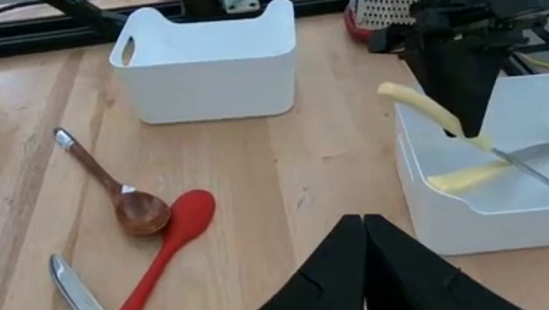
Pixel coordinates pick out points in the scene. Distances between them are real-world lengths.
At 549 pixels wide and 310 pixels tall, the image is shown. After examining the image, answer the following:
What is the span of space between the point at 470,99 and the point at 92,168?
367 millimetres

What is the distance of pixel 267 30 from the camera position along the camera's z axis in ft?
1.906

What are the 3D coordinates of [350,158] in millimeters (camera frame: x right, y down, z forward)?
(78, 4, 468)

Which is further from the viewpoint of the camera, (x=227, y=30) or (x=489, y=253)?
(x=227, y=30)

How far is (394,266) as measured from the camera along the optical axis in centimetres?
7.7

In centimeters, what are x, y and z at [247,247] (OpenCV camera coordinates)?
(-2.2, 7.9, 40.1)

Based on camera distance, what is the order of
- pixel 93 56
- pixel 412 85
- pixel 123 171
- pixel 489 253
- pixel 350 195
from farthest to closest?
pixel 93 56, pixel 412 85, pixel 123 171, pixel 350 195, pixel 489 253

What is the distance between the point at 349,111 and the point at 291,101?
0.066 m

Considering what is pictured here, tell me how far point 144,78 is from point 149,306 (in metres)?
0.234

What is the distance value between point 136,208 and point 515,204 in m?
0.339

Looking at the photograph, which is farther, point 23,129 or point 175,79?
point 23,129

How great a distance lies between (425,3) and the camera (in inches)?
13.39

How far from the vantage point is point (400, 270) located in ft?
0.245

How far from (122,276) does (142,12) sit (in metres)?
0.327

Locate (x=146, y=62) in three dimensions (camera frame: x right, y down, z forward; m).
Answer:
(-0.150, -0.110, 0.569)

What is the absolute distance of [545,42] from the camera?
2.156m

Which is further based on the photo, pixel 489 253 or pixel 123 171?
pixel 123 171

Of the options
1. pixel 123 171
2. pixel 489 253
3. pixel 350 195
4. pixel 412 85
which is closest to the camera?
pixel 489 253

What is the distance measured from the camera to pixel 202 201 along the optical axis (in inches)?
17.35

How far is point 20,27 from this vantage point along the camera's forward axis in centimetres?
70.8

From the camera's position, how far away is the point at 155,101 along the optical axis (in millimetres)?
513

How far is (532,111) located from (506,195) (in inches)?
3.48

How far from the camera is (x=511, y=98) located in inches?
16.46
